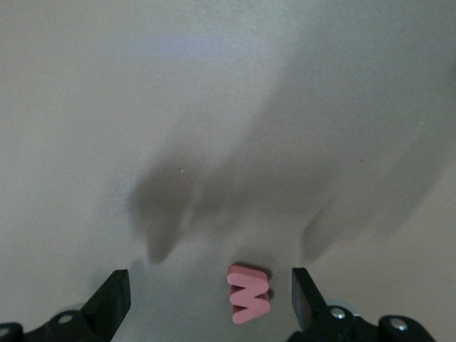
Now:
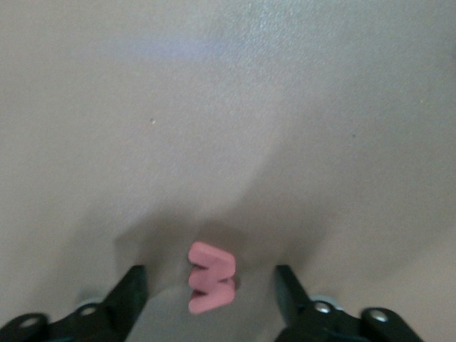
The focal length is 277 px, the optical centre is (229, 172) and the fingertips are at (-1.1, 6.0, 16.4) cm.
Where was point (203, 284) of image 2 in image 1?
[243, 300]
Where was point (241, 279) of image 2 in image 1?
[273, 292]
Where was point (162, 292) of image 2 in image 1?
[207, 308]
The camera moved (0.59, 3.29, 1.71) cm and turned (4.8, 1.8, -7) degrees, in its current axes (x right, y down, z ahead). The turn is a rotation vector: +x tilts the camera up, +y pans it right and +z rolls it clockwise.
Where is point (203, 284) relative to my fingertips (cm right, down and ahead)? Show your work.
Match in image 1: (243, 300)
Lens distortion: small
Without the rotation = (243, 300) rotated by (-4.8, -1.8, 7) degrees = (217, 330)
Disparity in y = 330 - 284 = 46 px
Pixels from centre = 330 - 172 = 158 px
Depth = (focal length * move down - pixels from centre * move ahead) / disparity = (277 * 3.29 - 158 * 1.71) / 46 = (911.33 - 270.18) / 46 = 641.15 / 46 = 13.9 cm
Right of the camera = (x - centre x) * depth / focal length = (203 - 229) * 13.9 / 277 = -1.3 cm
Down from the camera = (y - centre y) * depth / focal length = (284 - 172) * 13.9 / 277 = 5.6 cm
Offset = (right, down, depth) - fingertips = (-1.3, 5.6, 13.9) - (-1.1, 6.0, 16.4) = (-0.2, -0.4, -2.5) cm
Would closing now pinch that exact spot? yes
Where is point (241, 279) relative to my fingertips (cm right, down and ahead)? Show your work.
Match in image 1: (273, 292)
Lens distortion: small
Without the rotation = (273, 292) rotated by (-4.8, -1.8, 7) degrees = (249, 324)
Disparity in y = 324 - 279 = 45 px
Pixels from centre = 324 - 172 = 152 px
Depth = (focal length * move down - pixels from centre * move ahead) / disparity = (277 * 3.29 - 152 * 1.71) / 45 = (911.33 - 259.92) / 45 = 651.41 / 45 = 14.5 cm
Right of the camera = (x - centre x) * depth / focal length = (241 - 229) * 14.5 / 277 = 0.6 cm
Down from the camera = (y - centre y) * depth / focal length = (279 - 172) * 14.5 / 277 = 5.6 cm
Offset = (right, down, depth) - fingertips = (0.6, 5.6, 14.5) - (-1.1, 6.0, 16.4) = (1.7, -0.4, -1.9) cm
Would closing now pinch that exact spot? yes
